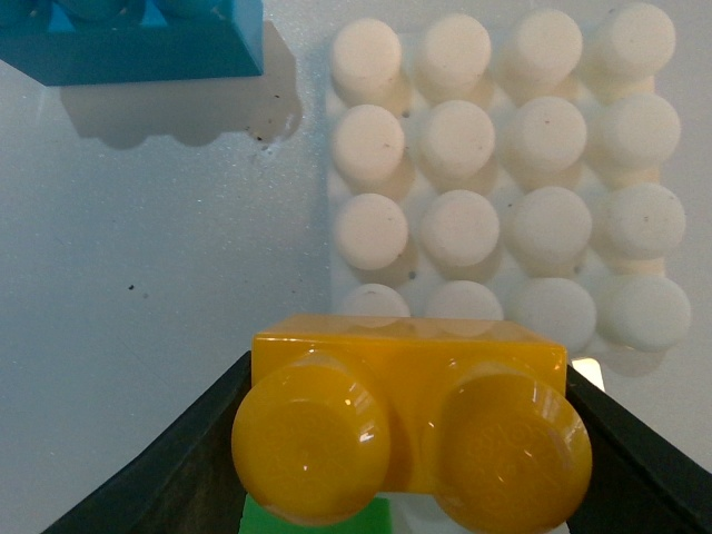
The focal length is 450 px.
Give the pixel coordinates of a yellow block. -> (x=411, y=428)
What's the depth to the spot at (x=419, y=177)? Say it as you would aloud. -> One hundred sixty-three millimetres.
